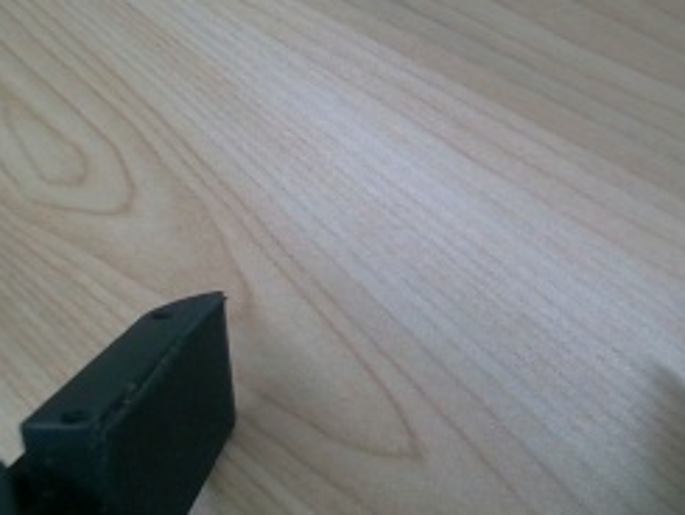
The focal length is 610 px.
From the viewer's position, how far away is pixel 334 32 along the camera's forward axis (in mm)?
154

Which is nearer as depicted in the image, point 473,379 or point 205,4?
point 473,379

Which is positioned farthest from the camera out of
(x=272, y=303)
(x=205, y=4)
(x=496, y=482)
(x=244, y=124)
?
(x=205, y=4)

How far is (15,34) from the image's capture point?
0.537 feet

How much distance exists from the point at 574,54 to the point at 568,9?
0.017 m

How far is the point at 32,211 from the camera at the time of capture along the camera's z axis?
0.133 meters

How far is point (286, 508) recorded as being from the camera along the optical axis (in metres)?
0.096

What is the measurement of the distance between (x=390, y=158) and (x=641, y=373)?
6.6cm

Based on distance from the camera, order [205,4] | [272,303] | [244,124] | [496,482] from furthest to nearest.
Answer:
[205,4] > [244,124] > [272,303] > [496,482]

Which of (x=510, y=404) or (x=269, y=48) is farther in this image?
(x=269, y=48)

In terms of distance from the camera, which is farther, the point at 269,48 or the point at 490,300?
the point at 269,48

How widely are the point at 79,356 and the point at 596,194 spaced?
0.341 ft

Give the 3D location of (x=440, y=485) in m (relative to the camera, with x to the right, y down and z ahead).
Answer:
(0.016, 0.036, 0.095)

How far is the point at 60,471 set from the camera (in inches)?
2.37

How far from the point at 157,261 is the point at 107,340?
0.018m

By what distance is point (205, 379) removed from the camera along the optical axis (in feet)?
0.263

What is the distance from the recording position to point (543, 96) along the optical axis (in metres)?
0.136

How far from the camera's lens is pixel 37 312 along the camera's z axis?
120 mm

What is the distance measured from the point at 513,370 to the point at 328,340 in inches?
1.31

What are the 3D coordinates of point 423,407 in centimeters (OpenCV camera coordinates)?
(1.4, 2.5, 10.2)

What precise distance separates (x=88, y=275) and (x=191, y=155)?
0.109 ft

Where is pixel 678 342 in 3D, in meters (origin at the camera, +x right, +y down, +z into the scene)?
(0.060, 0.015, 0.102)

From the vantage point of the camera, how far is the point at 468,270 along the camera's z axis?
0.376 feet
